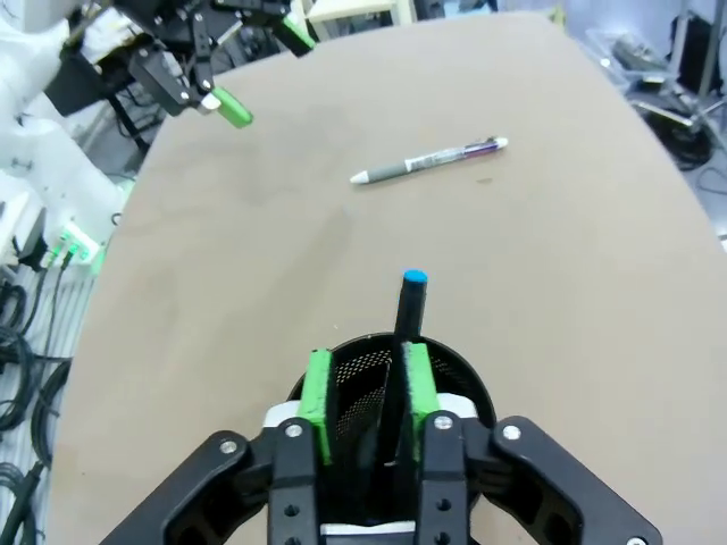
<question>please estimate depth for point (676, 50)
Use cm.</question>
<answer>It's 122.2 cm away.</answer>
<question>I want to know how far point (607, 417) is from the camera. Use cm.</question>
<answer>Approximately 20.6 cm.</answer>
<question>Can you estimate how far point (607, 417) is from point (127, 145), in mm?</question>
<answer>Straight line: 2792 mm.</answer>
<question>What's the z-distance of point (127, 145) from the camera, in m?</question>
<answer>Approximately 2.240 m.</answer>
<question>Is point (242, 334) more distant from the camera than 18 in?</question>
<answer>No.</answer>
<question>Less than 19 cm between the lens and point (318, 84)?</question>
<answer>No.</answer>
